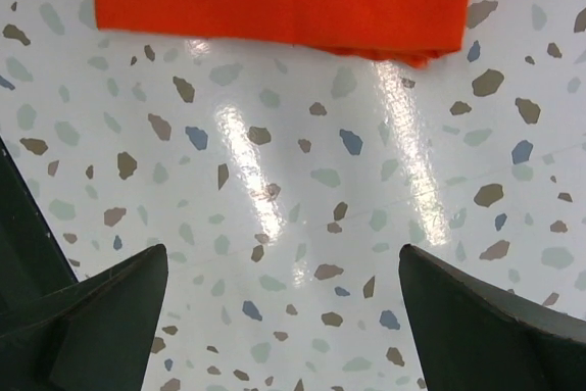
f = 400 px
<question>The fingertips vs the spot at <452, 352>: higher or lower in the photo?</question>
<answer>higher</answer>
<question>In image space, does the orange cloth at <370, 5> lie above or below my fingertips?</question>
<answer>above</answer>
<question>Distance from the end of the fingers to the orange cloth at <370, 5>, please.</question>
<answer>about 0.164m</answer>
